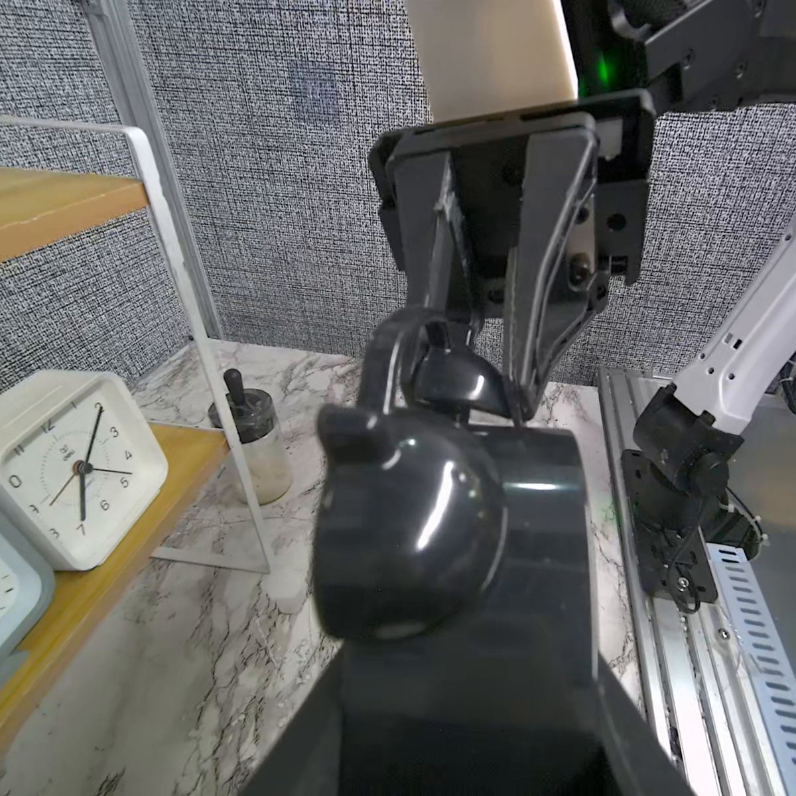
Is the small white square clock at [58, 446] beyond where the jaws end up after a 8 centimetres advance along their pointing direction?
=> Yes.
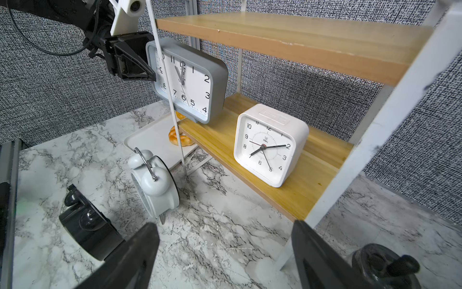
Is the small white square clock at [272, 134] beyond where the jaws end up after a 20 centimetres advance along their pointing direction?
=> No.
